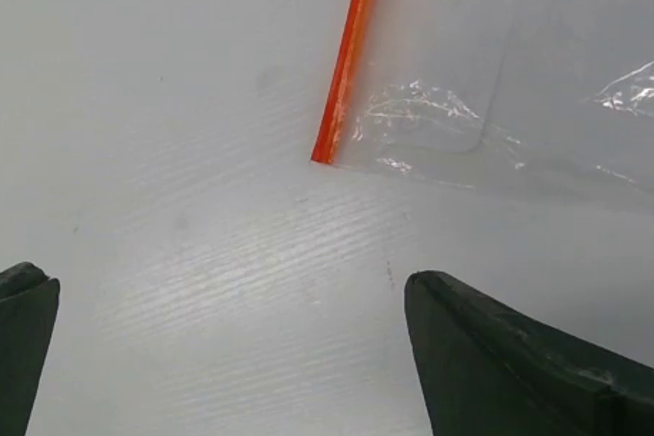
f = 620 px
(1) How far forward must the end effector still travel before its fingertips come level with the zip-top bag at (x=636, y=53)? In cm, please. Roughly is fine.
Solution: 19 centimetres
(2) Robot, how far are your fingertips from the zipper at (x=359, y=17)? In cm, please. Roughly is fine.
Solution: 27 centimetres
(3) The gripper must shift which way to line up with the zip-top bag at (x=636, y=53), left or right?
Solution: right
